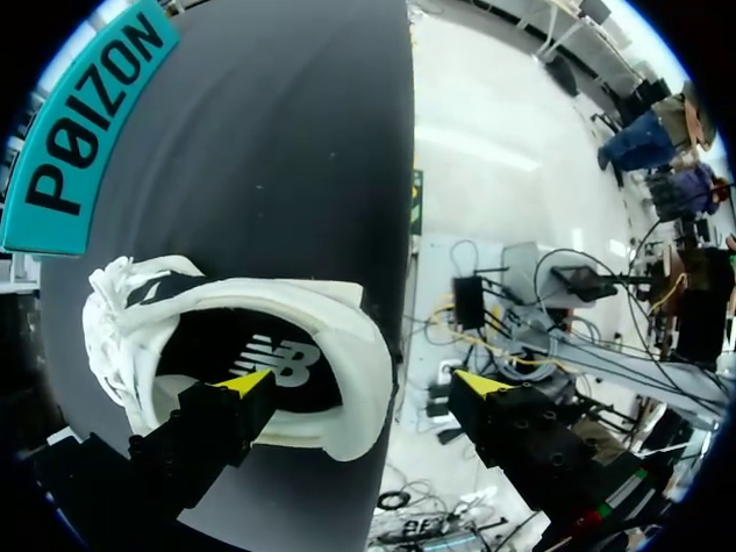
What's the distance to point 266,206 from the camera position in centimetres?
Roughly 18.0 cm.
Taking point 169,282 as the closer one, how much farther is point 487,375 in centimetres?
That's about 73.8 cm.
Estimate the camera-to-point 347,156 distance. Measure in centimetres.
Looks like 18.8 cm.
